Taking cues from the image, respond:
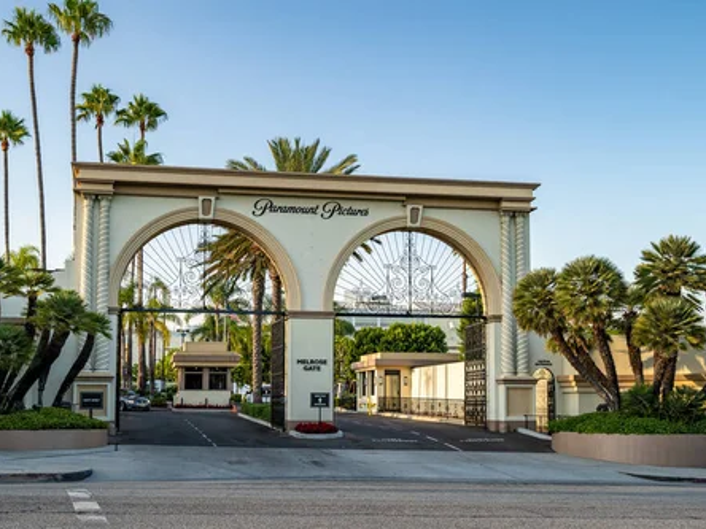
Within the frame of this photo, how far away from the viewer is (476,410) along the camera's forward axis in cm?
3967

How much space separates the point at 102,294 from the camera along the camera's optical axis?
34.3 metres

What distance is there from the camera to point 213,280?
1849 inches

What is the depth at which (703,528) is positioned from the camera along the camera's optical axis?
14272mm

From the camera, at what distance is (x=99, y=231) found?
34.6 m

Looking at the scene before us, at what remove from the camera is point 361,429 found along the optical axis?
39.5 meters

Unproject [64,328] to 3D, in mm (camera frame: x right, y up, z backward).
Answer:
(-8100, -1786, -28721)

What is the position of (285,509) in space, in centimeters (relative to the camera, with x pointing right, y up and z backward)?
(-98, -354, -1491)

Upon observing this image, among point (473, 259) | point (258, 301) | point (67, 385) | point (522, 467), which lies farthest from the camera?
point (258, 301)

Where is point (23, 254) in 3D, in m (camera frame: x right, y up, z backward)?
(-17.41, 0.50, -53.93)

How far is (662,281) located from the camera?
3062 cm

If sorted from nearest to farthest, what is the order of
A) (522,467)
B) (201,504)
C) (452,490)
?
1. (201,504)
2. (452,490)
3. (522,467)

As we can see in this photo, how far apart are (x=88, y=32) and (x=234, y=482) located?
38.9 meters

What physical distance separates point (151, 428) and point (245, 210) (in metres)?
9.01

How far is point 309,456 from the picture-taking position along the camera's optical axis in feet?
91.2

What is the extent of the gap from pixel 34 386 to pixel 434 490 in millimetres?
18344

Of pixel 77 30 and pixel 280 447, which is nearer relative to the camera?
pixel 280 447

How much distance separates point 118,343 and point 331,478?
564 inches

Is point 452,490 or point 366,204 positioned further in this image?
point 366,204

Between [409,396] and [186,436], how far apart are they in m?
28.6

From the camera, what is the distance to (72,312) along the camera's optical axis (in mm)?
28868

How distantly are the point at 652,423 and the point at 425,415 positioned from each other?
24.2 m

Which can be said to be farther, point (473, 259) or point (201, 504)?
point (473, 259)
